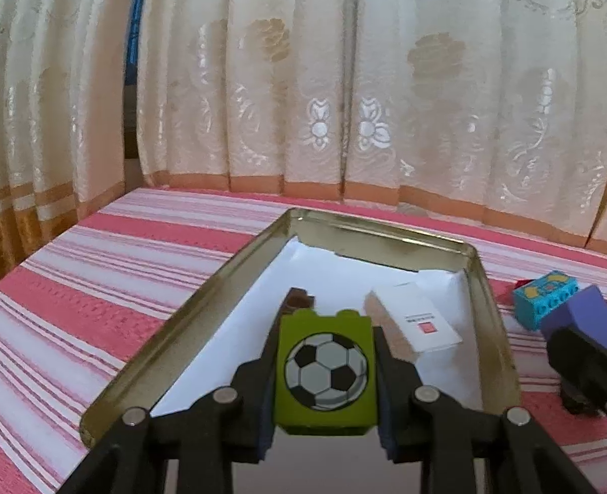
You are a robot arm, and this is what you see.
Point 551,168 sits 39 cm from the camera.
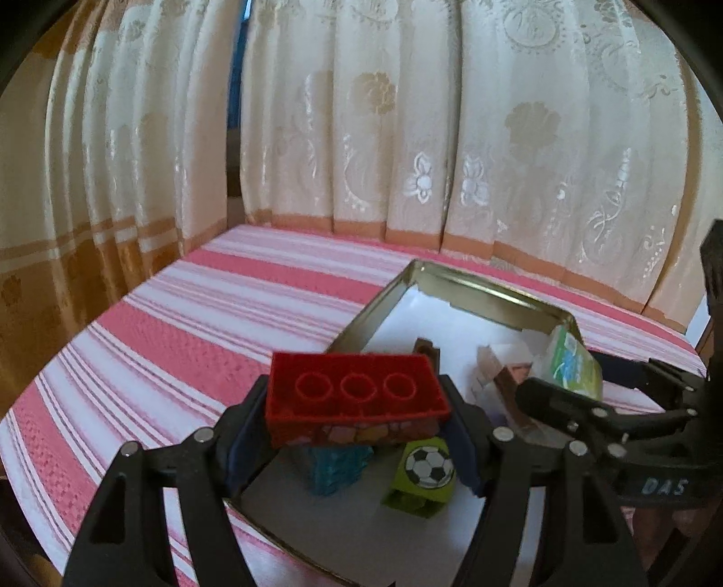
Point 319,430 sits 8 cm from the camera.
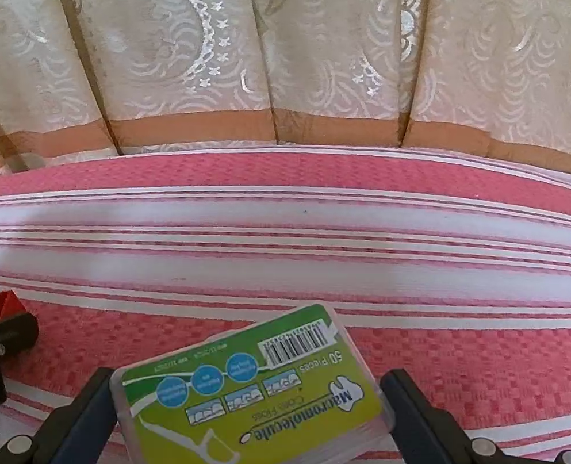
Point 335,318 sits 11 cm from the camera.
